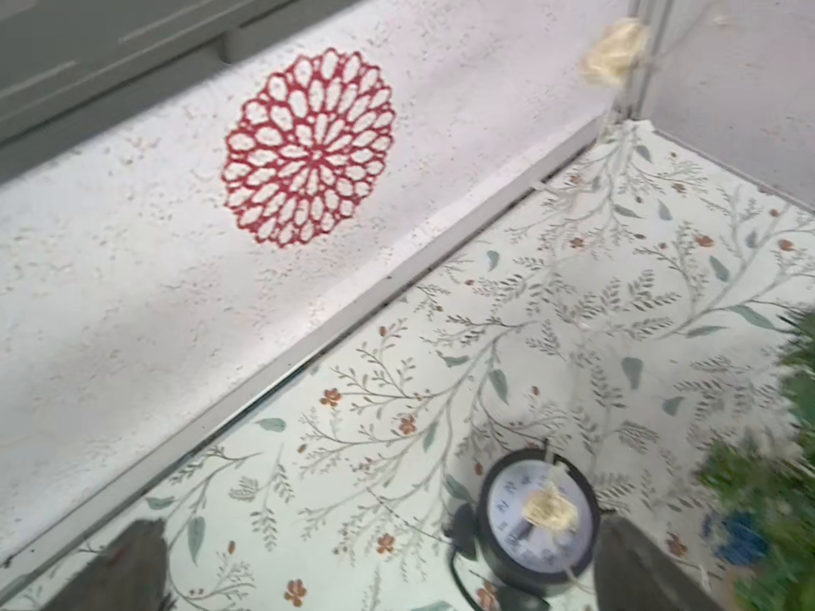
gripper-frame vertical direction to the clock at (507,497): down
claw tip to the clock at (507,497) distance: 12.6 inches
